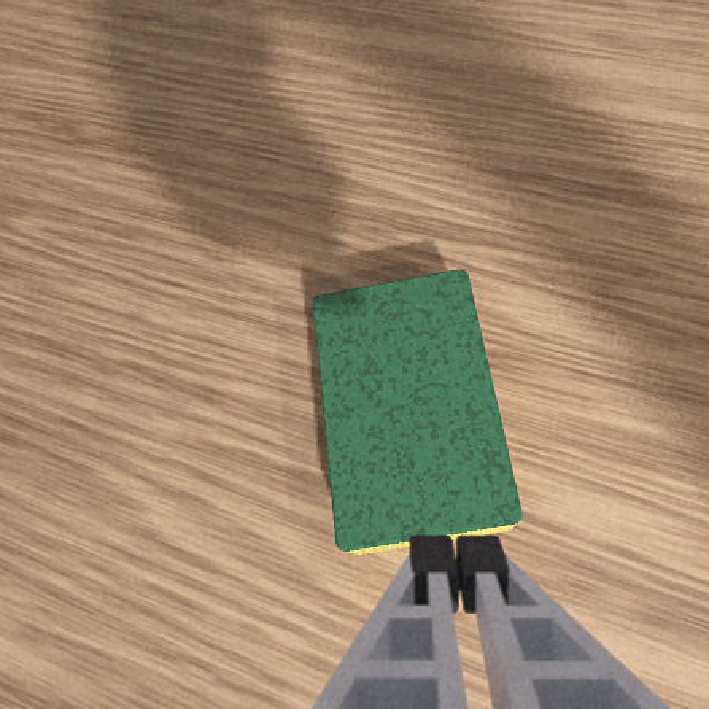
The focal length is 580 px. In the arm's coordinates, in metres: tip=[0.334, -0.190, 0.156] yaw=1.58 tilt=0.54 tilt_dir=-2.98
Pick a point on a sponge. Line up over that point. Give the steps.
Sponge: at (410, 415)
Going straight down, the gripper lands at: (458, 566)
Offset right in the picture ≈ -0.016 m
Offset up in the picture ≈ 0.056 m
Picture right, in the arm's axes = (cos(yaw), sin(yaw)) = (cos(1.58), sin(1.58)) = (-0.009, 1.000)
Picture up, in the arm's axes = (-sin(yaw), cos(yaw)) = (-1.000, -0.009)
Move = offset right · picture right + offset up · picture up = -0.016 · (-0.009, 1.000) + 0.056 · (-1.000, -0.009) = (-0.056, -0.017) m
Target = tip + move = (0.334, -0.190) + (-0.056, -0.017) = (0.278, -0.207) m
Distance to move = √((-0.056)² + (-0.017)²) = 0.059 m
Lined up before the move (within 0.02 m)? 0.059 ≥ 0.02, so no
